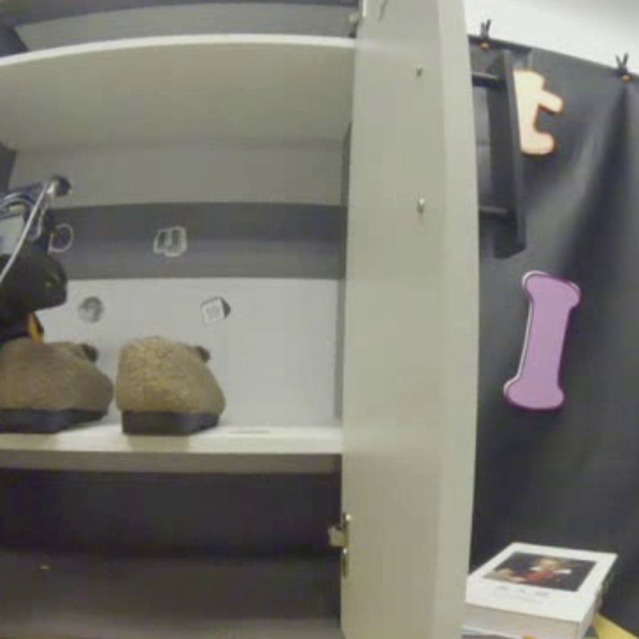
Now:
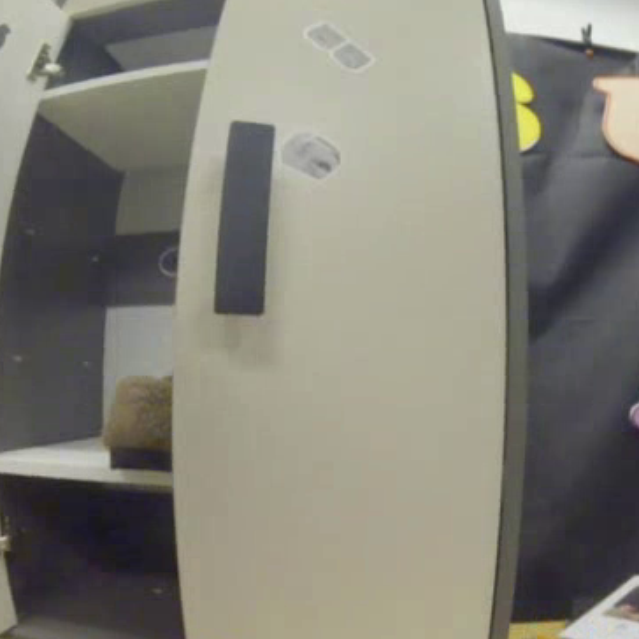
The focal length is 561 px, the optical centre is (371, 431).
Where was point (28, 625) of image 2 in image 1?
out of view
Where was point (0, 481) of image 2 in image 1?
out of view
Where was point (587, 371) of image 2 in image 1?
hidden
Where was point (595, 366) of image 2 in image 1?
hidden
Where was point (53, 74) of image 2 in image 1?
out of view
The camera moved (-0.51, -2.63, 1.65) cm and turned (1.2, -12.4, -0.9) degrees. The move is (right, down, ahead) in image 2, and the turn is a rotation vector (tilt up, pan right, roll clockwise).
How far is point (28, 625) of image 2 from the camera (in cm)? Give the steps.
Same point in image 1: out of view, so can't triangulate
Depth by eye ~ 46.0 cm
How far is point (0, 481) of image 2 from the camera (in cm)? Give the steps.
Same point in image 1: out of view, so can't triangulate
Depth by eye ~ 47.4 cm
